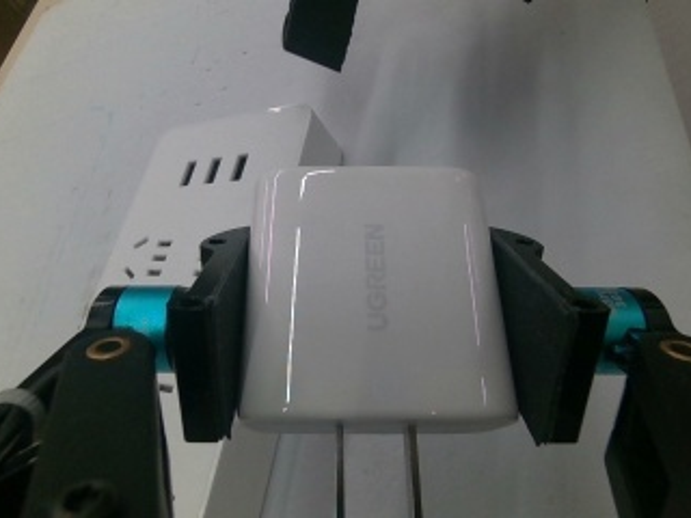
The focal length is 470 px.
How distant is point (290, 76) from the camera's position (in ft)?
0.825

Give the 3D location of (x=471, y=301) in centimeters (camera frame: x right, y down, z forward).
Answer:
(2.0, 0.7, 7.5)

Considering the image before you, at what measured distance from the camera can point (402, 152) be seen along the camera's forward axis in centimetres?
19.7

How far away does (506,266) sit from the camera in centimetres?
7.7

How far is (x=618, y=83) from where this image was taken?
17.1cm

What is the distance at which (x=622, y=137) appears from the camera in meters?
0.161

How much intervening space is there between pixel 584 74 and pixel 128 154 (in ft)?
0.815

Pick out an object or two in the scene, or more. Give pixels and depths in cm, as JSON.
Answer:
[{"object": "power strip", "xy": [191, 203], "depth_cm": 19.1}, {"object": "white charger", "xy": [374, 301], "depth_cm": 7.3}]

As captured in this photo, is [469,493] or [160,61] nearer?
[469,493]

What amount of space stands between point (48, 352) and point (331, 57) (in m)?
0.202

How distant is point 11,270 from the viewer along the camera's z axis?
0.926 ft

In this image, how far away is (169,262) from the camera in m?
0.181

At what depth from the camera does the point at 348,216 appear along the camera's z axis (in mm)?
81

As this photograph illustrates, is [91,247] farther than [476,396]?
Yes

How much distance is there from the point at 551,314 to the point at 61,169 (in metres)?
0.342

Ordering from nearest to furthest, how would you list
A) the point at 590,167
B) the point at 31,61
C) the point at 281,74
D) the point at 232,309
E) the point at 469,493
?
the point at 232,309 < the point at 469,493 < the point at 590,167 < the point at 281,74 < the point at 31,61

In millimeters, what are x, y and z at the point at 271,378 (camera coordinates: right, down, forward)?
(-11, 18, 69)

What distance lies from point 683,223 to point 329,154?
12.4cm
